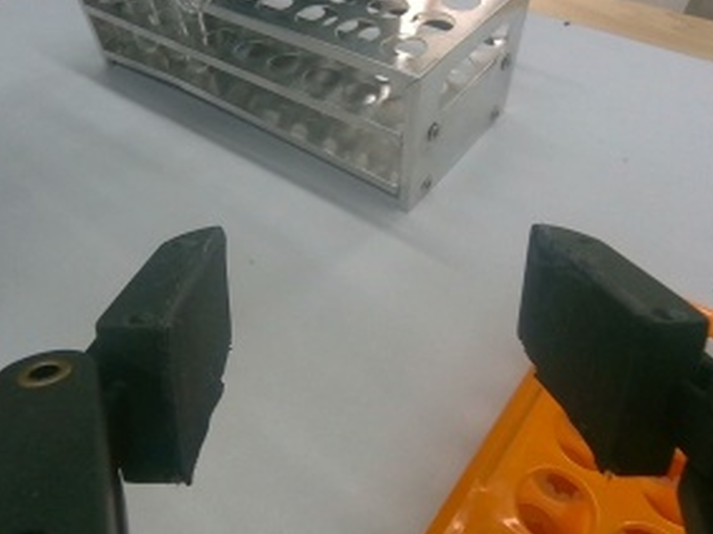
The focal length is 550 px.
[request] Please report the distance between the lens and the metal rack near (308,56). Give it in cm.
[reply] approx. 25.7 centimetres
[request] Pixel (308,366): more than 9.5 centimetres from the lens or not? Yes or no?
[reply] yes
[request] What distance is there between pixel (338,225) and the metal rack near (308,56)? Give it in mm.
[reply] approx. 80 millimetres
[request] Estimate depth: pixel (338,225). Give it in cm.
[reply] approx. 26.3 centimetres
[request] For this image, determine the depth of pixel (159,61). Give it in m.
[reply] approx. 0.325 metres
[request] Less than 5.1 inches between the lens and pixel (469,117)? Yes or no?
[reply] no
